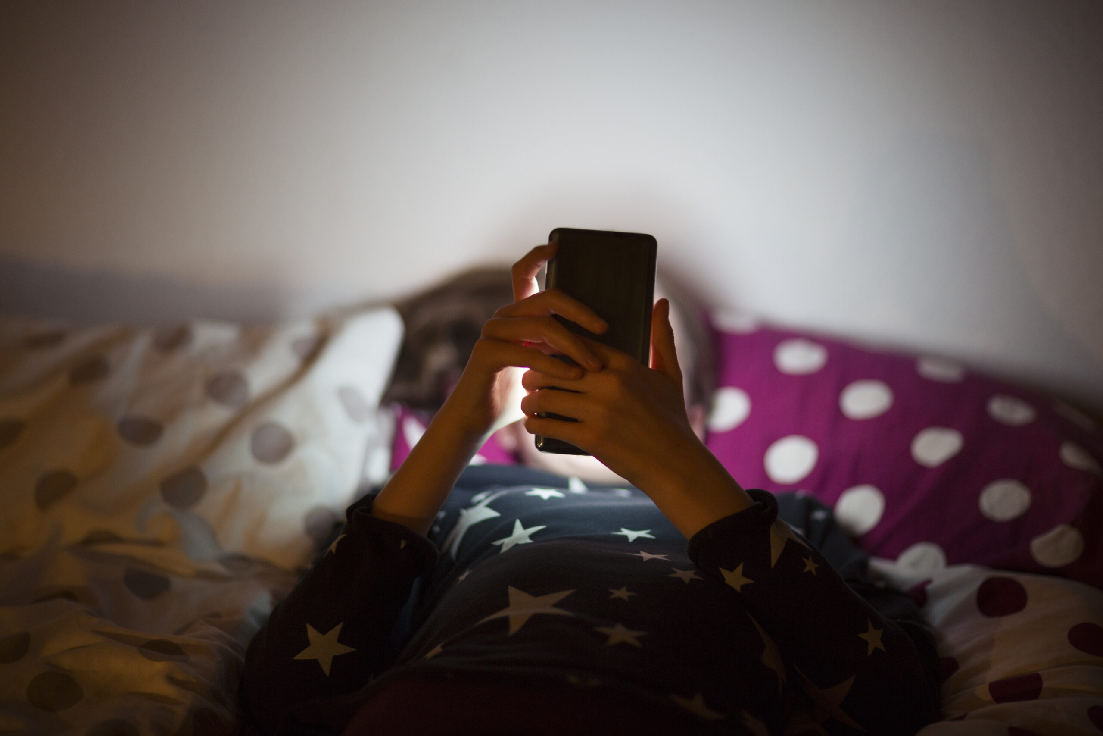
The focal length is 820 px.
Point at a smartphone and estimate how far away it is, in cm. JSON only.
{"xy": [605, 294], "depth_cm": 53.2}
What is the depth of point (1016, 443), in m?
0.745
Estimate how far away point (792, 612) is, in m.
0.469
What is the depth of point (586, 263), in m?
0.536
